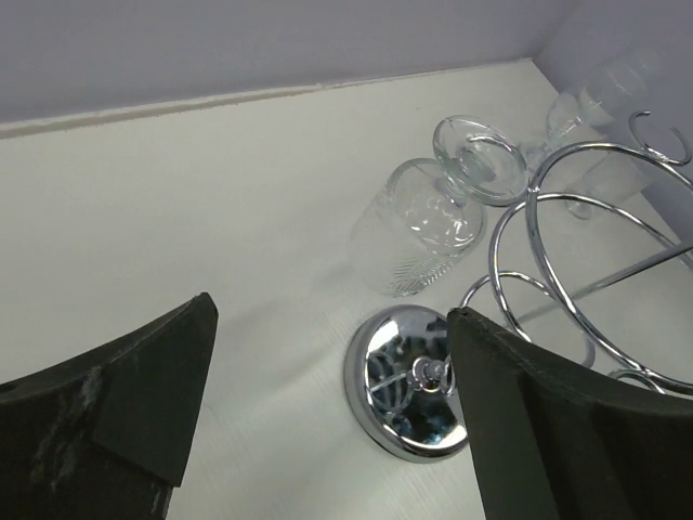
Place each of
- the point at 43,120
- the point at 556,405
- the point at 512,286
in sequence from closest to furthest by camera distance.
the point at 556,405
the point at 43,120
the point at 512,286

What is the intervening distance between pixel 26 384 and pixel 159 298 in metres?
0.277

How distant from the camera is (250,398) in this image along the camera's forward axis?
341 mm

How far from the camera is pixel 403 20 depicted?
0.544m

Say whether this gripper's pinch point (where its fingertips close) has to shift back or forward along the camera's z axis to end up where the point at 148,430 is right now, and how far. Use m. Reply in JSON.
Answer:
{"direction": "back", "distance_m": 0.049}

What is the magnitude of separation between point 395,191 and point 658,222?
759mm

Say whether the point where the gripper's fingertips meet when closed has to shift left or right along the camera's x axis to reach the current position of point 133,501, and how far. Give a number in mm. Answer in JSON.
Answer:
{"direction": "left", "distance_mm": 41}

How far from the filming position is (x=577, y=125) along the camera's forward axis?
0.578 metres

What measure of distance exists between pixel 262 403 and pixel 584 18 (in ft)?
2.928

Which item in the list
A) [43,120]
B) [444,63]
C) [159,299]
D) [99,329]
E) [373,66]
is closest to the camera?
[99,329]

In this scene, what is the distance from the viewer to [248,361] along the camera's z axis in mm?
354

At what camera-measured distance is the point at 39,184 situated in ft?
1.147

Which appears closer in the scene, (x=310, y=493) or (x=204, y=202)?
(x=310, y=493)

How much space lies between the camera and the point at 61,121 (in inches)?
15.10

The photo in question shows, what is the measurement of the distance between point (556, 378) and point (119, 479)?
9.2 cm

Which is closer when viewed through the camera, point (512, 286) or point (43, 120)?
point (43, 120)

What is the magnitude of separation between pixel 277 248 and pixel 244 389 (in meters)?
0.139

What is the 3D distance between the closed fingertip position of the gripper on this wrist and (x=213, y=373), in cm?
22.6

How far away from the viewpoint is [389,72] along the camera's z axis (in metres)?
0.622

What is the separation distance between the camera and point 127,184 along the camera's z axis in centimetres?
38.1

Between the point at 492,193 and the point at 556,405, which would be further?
the point at 492,193

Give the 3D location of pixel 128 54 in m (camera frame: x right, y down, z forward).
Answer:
(-0.198, -0.188, 0.375)

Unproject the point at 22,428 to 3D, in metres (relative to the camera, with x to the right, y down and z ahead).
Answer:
(-0.049, 0.024, 0.062)

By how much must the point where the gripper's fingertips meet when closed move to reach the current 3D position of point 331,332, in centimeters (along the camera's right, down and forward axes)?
(-1.0, 4.4, 24.9)

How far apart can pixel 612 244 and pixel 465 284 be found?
0.338 meters

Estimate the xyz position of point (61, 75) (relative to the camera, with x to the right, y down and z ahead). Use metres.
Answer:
(-0.245, -0.161, 0.357)

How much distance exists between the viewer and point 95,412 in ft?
0.262
